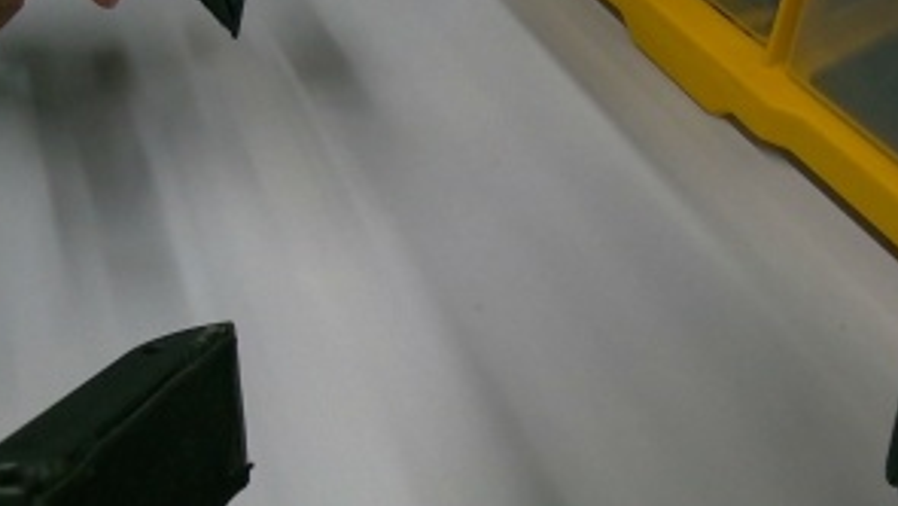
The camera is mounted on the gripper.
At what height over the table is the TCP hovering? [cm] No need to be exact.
7
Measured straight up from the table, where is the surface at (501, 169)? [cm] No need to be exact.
0
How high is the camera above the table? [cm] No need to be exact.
17
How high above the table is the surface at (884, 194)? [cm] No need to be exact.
2
